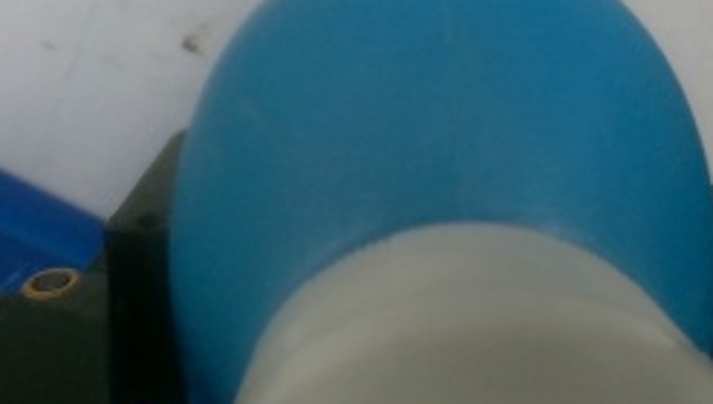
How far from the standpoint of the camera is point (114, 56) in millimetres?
245

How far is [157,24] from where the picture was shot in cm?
24.1

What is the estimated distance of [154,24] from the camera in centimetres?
24.1

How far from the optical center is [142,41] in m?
0.243

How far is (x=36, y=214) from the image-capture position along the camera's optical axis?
24.3 centimetres

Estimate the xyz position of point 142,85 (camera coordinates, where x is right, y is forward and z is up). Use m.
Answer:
(-0.087, 0.248, 0.048)

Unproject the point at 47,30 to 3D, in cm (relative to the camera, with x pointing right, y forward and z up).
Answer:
(-12.4, 24.1, 6.9)

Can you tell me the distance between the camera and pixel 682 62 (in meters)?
0.248

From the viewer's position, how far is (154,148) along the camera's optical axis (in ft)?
0.841

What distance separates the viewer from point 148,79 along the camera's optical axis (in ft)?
0.813

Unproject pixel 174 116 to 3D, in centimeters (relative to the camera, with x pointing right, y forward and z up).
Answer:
(-7.5, 25.3, 3.5)

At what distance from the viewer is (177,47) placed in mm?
244
